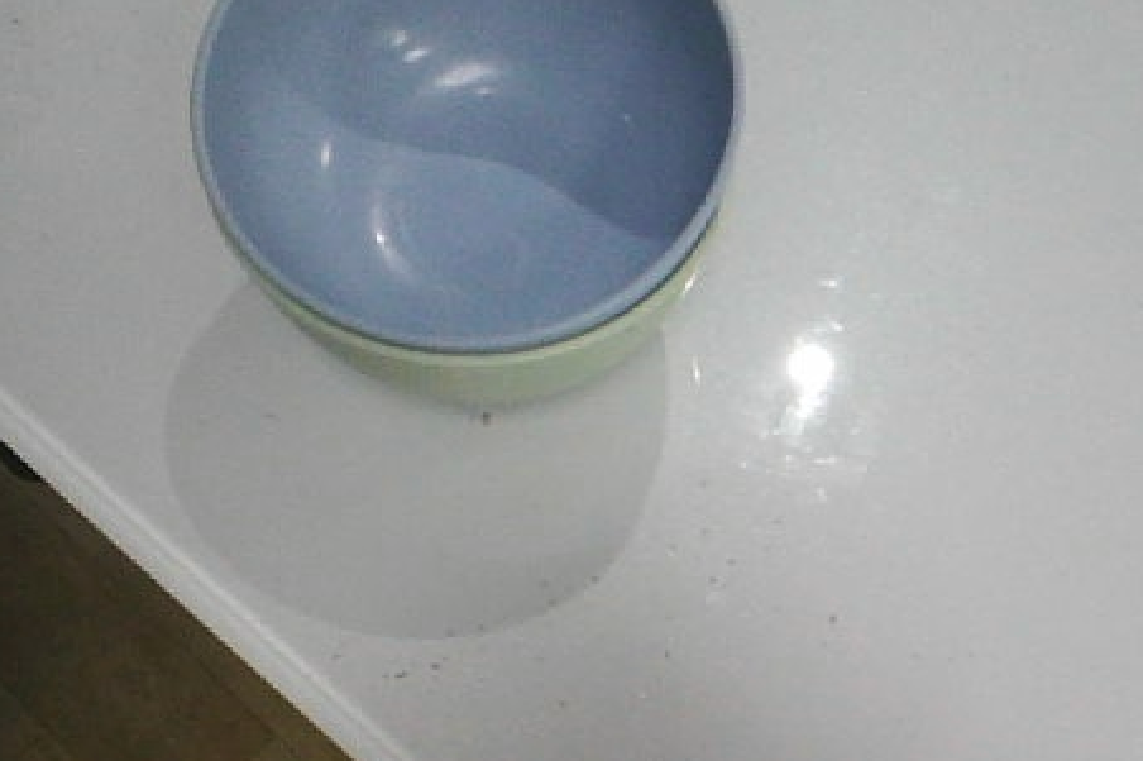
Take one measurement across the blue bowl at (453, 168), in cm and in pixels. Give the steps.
True size: about 12.8 cm
Edges: (201, 171), (724, 171)
Size in the image = 724 - 201 = 523 px
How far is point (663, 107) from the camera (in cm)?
33.9
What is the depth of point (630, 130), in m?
0.353
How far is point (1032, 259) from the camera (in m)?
0.395
